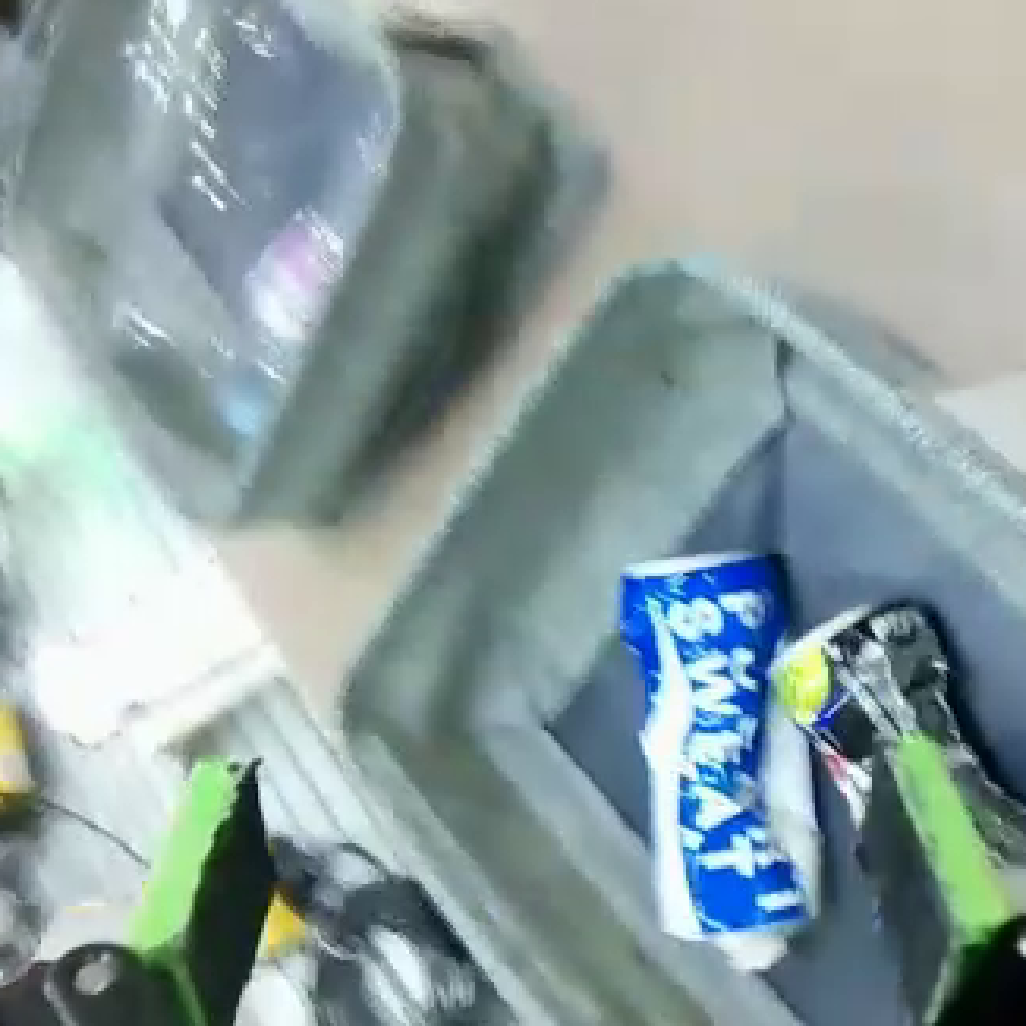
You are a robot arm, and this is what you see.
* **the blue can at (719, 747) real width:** 2 in
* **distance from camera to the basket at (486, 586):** 16 in
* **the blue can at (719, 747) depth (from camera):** 14 in
